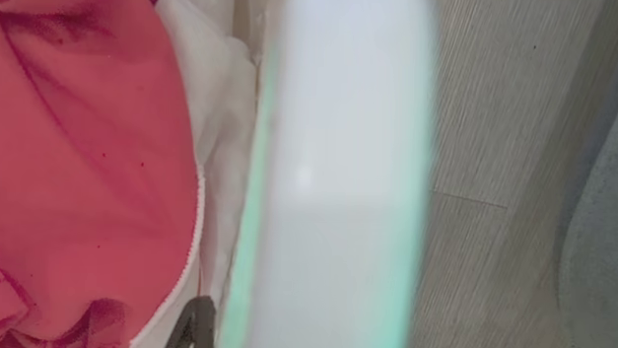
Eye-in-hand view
<question>Estimate the camera's range to pixel column 496, row 219. Reply in plain English.</question>
<answer>The range from the camera to pixel column 496, row 219 is 17.0 inches.</answer>
<question>From this vantage point, how far off is pixel column 452, row 241? Reply in plain English.</question>
<answer>Pixel column 452, row 241 appears at a camera distance of 17.1 inches.</answer>
<question>Measure pixel column 496, row 219 to pixel column 491, row 154, straight line. Reply in plain English.</question>
<answer>A string stretched from pixel column 496, row 219 to pixel column 491, row 154 would measure 2.1 inches.</answer>
<question>From where this photo was taken, how far away is pixel column 425, row 322? Reply in plain English.</question>
<answer>The distance from the camera to pixel column 425, row 322 is 17.0 inches.</answer>
<question>Tell me if pixel column 491, row 154 is nearer to the camera than 40 inches.</question>
<answer>yep</answer>
<question>How far away from the viewer does pixel column 461, row 183 sit? Reply in plain English.</question>
<answer>Seen from the camera, pixel column 461, row 183 lies at a depth of 16.9 inches.</answer>
<question>What's the distance between pixel column 452, row 241 and pixel column 461, row 183? Reply in plain English.</question>
<answer>From pixel column 452, row 241 to pixel column 461, row 183 it is 1.9 inches.</answer>
